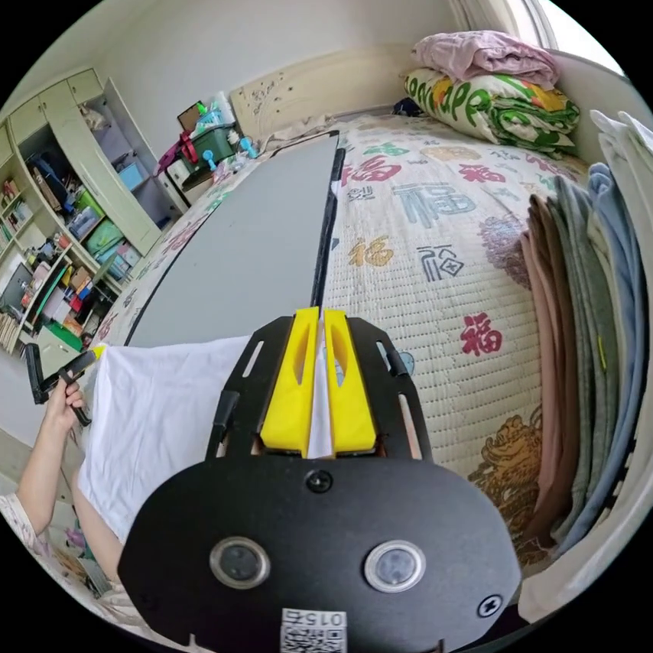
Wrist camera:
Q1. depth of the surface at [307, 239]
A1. Roughly 14.8 in.

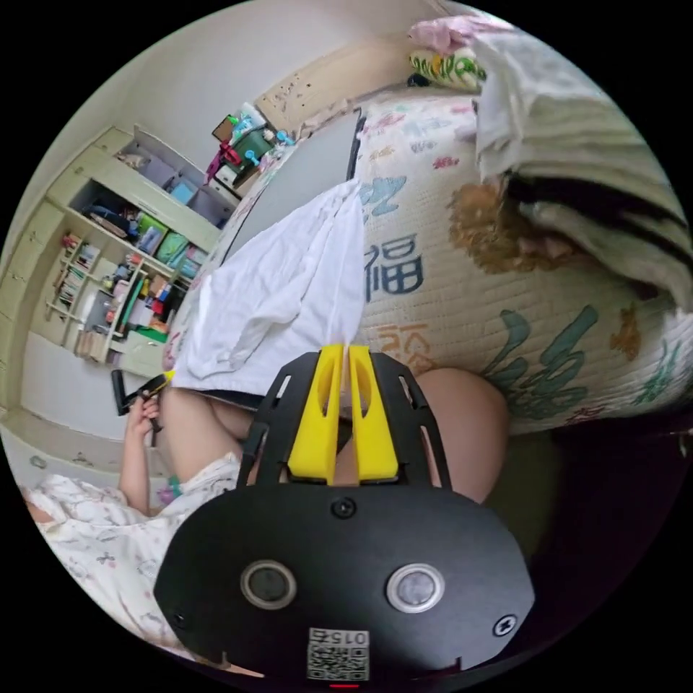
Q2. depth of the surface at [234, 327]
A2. Roughly 14.9 in.

